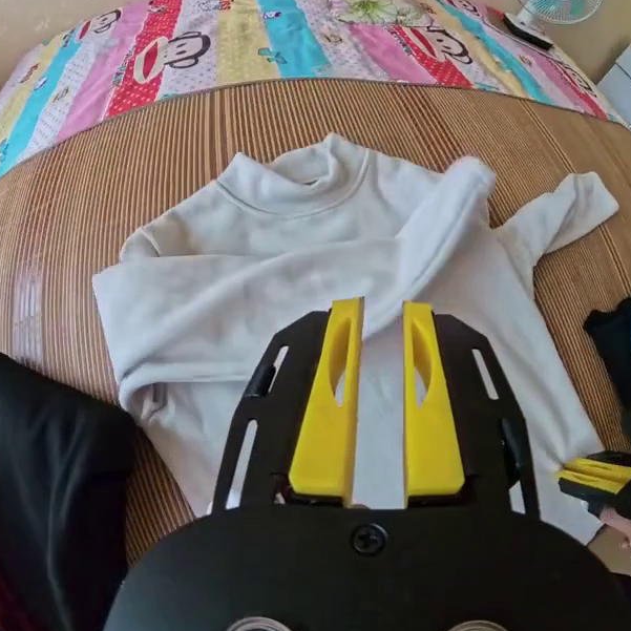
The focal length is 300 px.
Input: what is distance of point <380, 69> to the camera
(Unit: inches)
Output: 17.9
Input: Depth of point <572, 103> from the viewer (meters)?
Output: 0.489
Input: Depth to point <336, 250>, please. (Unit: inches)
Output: 11.6
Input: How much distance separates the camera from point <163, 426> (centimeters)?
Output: 25.7
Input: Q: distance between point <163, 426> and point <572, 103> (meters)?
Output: 1.134
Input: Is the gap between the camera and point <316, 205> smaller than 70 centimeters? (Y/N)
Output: Y
